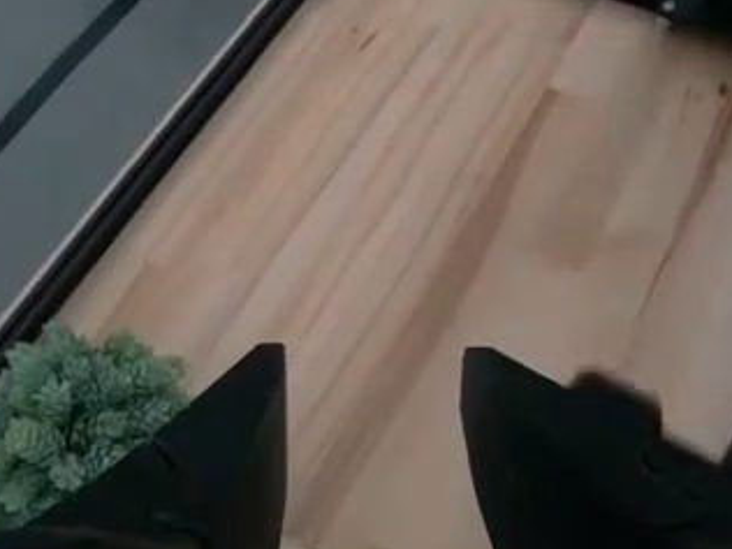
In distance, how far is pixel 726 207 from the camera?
60.2 cm

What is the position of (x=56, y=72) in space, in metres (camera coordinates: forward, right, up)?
(1.891, -0.812, 0.528)

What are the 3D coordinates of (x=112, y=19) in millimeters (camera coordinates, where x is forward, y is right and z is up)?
(1970, -691, 693)

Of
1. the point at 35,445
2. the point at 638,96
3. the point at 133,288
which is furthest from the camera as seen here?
the point at 638,96

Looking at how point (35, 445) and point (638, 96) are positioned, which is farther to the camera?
point (638, 96)

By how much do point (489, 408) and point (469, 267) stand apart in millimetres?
497

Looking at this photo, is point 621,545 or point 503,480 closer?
point 621,545

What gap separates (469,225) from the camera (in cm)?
60.4

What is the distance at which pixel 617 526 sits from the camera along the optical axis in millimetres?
64

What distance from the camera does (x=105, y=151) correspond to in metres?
1.76

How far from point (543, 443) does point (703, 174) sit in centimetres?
60.2

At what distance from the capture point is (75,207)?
168.5cm

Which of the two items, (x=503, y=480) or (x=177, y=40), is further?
(x=177, y=40)

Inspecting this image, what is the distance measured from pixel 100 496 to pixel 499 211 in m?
0.57

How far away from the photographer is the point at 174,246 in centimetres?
60.8

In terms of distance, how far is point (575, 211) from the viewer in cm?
60.6

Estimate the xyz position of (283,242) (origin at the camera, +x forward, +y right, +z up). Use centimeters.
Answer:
(60.6, -6.8, 2.6)

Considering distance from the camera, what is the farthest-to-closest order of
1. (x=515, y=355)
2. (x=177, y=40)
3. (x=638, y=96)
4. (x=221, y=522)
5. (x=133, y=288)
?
(x=177, y=40), (x=638, y=96), (x=133, y=288), (x=515, y=355), (x=221, y=522)

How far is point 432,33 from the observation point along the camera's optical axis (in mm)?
712

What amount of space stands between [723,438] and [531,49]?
372 mm

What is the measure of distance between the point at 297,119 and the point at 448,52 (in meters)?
0.15

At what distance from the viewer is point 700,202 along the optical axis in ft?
1.99

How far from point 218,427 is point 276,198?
560 millimetres
